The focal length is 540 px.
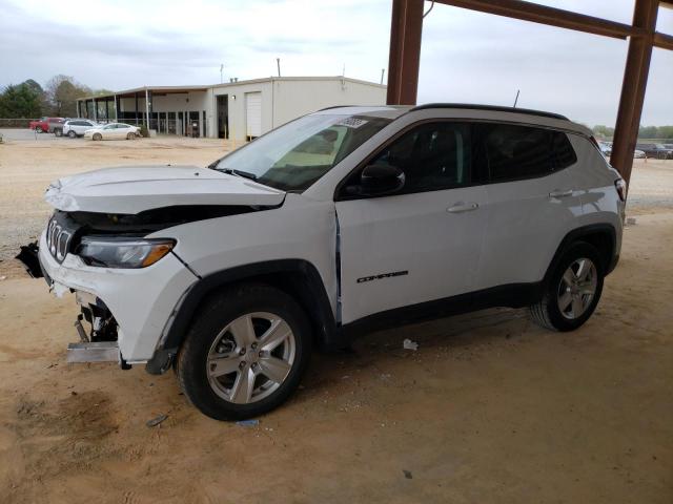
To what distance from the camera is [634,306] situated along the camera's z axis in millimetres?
5766

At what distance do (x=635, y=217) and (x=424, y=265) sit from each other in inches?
402

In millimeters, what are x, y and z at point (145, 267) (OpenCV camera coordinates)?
(-971, 78, 2766)

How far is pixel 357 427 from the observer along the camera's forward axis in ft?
10.7

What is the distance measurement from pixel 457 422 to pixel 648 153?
157 feet

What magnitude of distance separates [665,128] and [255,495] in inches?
2825

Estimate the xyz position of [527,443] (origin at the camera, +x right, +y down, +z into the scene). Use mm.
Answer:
(1106, 1112, 3148)

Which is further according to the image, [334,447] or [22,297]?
[22,297]

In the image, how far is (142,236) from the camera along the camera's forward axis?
280 centimetres

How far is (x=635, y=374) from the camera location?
163 inches

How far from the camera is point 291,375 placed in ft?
10.9

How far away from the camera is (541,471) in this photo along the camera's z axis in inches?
114

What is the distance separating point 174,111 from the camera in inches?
2173

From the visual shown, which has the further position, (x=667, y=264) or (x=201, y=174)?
(x=667, y=264)

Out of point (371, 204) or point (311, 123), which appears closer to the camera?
point (371, 204)

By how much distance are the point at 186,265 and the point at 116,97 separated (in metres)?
63.5

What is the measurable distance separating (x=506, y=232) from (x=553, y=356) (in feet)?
3.84

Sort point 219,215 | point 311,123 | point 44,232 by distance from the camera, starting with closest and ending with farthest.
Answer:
point 219,215, point 44,232, point 311,123

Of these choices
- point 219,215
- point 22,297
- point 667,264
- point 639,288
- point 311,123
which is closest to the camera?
point 219,215

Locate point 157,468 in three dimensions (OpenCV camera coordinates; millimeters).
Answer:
(-932, 1129, 2824)

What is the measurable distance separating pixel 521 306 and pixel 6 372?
12.6 ft

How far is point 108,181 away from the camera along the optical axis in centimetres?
325

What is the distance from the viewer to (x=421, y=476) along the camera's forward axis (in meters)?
2.84
